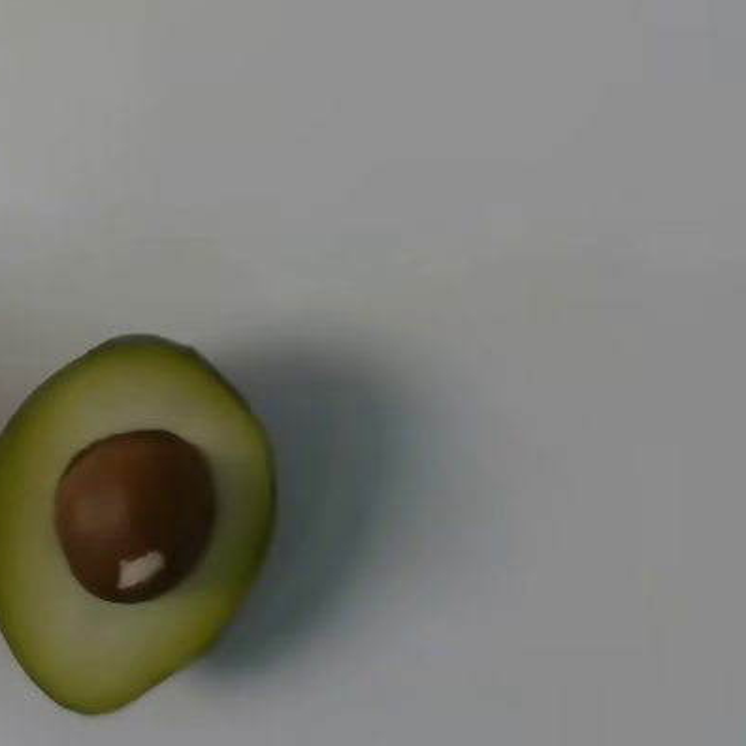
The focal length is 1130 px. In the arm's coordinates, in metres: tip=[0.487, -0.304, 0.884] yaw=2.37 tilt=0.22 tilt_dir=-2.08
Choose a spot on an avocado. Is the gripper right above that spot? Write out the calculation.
Avocado: pixel (123, 511)
Going straight down, the gripper lands at: (331, 307)
Offset right in the picture ≈ -0.043 m
Offset up in the picture ≈ -0.035 m
Picture right, in the arm's axes = (cos(yaw), sin(yaw)) = (cos(2.37), sin(2.37)) = (-0.717, 0.697)
Picture up, in the arm's axes = (-sin(yaw), cos(yaw)) = (-0.697, -0.717)
Move = offset right * picture right + offset up * picture up = -0.043 * (-0.717, 0.697) + (-0.035) * (-0.697, -0.717) = (0.055, -0.005) m
Goal = tip + move = (0.487, -0.304) + (0.055, -0.005) = (0.542, -0.309) m
Distance to move = sqrt(0.055^2 + (-0.005)^2) = 0.055 m
Lined up (within 0.02 m)? 0.055 >= 0.02, so no
